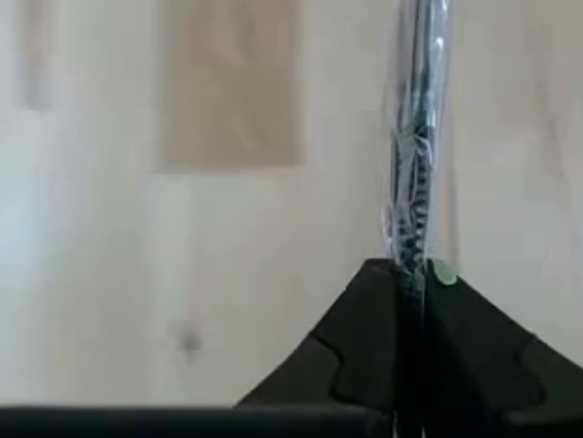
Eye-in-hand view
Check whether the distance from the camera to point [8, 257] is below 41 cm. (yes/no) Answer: yes
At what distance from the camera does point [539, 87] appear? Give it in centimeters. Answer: 15.2
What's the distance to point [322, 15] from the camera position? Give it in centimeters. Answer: 17.4
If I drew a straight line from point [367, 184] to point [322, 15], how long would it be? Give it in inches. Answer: 2.1
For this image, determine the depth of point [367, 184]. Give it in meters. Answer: 0.165
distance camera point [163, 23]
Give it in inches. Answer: 7.6
